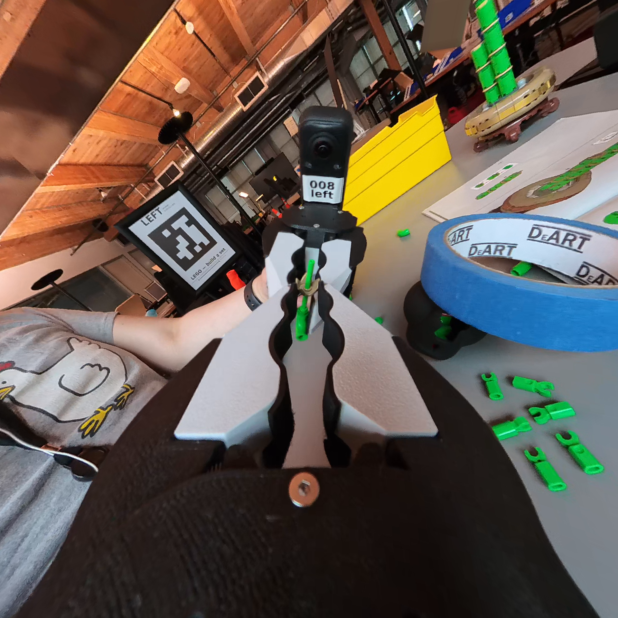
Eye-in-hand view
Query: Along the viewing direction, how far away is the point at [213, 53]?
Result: Along the camera's viewing axis, the point at [213, 53] is 4632mm out.
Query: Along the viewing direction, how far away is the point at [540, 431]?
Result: Along the camera's viewing axis, the point at [540, 431] is 112mm out.
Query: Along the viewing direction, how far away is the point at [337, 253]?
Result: Along the camera's viewing axis, the point at [337, 253] is 214mm out.
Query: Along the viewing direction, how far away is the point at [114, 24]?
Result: Along the camera's viewing axis, the point at [114, 24] is 2081mm out.
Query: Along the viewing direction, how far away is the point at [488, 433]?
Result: Along the camera's viewing axis, the point at [488, 433] is 64mm out.
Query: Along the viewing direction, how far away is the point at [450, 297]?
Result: Along the camera's viewing axis, the point at [450, 297] is 125mm out.
